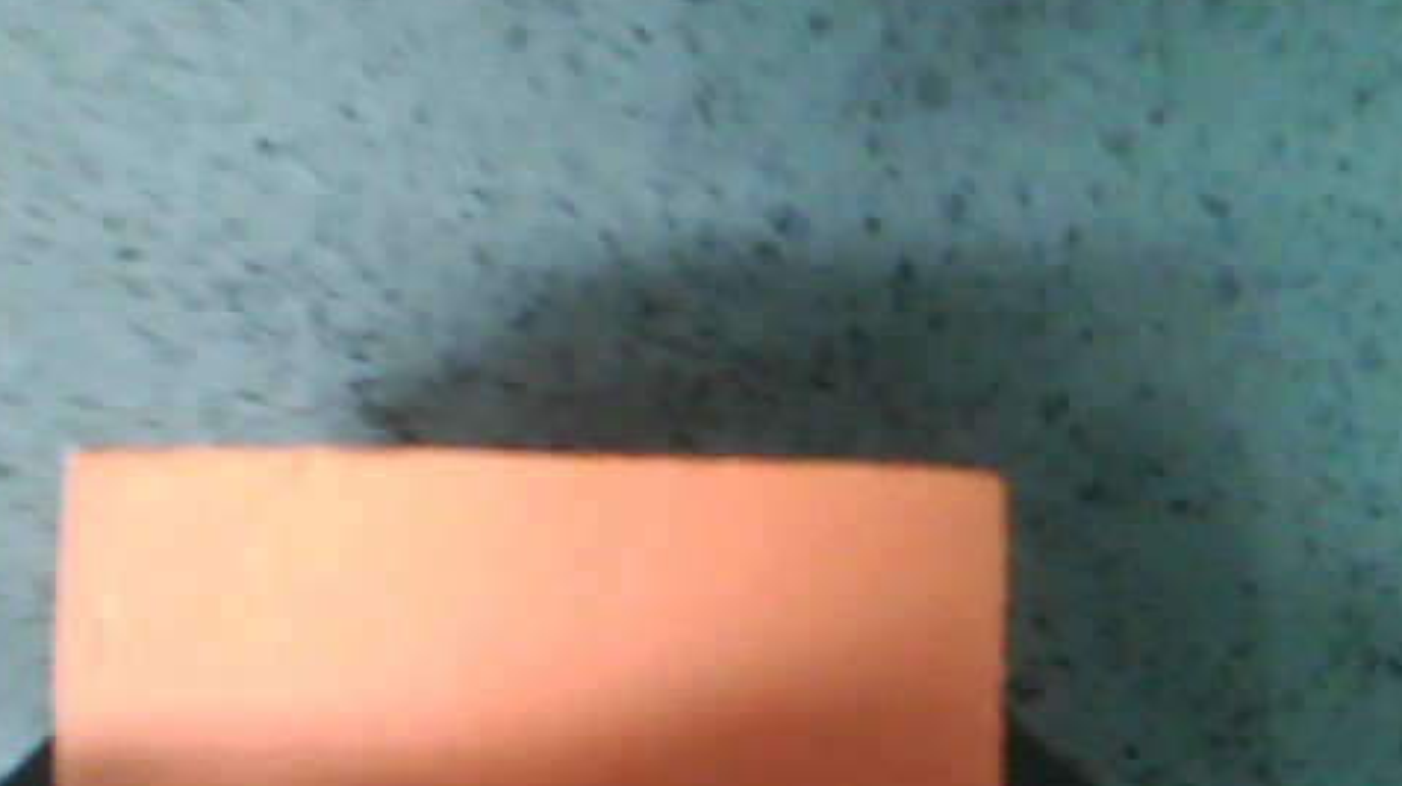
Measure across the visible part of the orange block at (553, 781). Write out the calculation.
Actual span ≈ 5.7 cm
Edge pixels: (57, 781), (999, 781)
Span in the image = 999 - 57 = 942 px
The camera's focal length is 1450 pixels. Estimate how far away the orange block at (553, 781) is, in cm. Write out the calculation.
Distance from the camera = focal length · actual span / span in the image = 1450 · 5.7 / 942 = 8.8 cm
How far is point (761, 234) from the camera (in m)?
0.172
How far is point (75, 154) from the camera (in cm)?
17.6
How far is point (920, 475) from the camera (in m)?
0.090
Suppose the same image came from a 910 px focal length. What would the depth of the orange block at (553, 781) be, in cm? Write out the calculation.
Distance from the camera = focal length · actual span / span in the image = 910 · 5.7 / 942 = 5.5 cm
